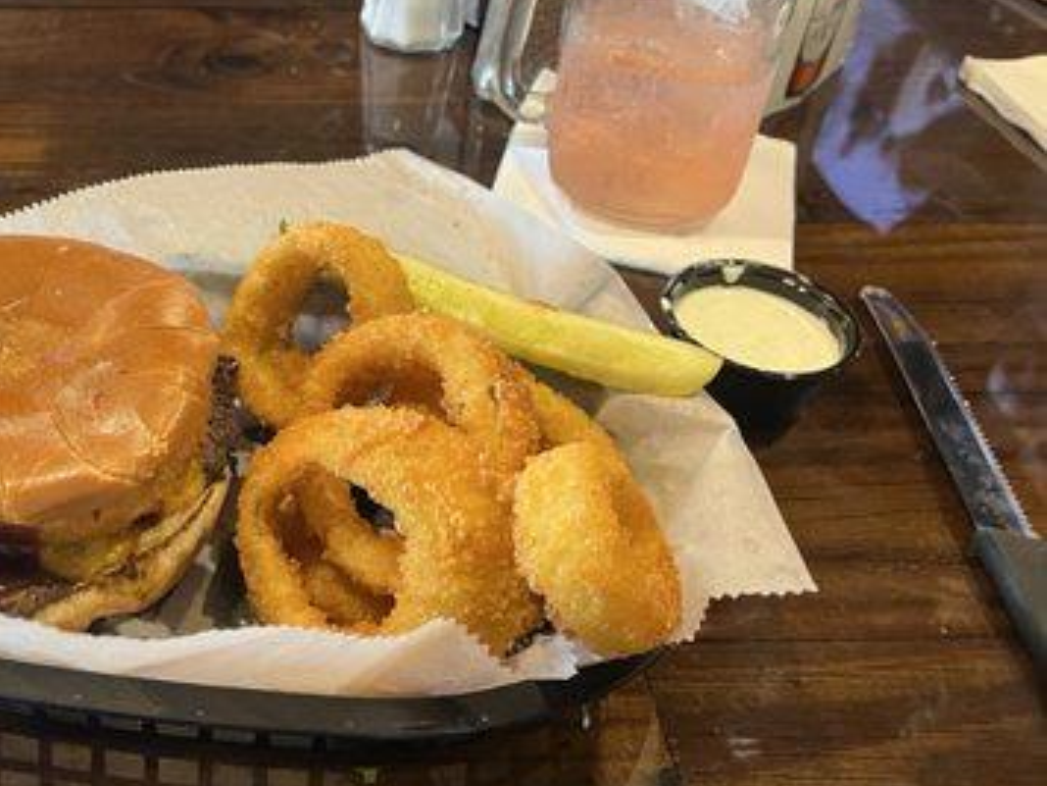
The distance from the camera to pixel 345,657 comes out to 0.47 m.
The black plastic basket appears at a camera distance of 0.47 m.
The camera depth at the breaded onion ring at pixel 419,507 is 0.50 m.
The range from the camera to the bottom bun at pixel 113,584 is 0.51 m.
The camera depth at the pickle spear is 0.56 m.
Between pixel 333,251 and pixel 204,666, the one closer to the camera is pixel 204,666.
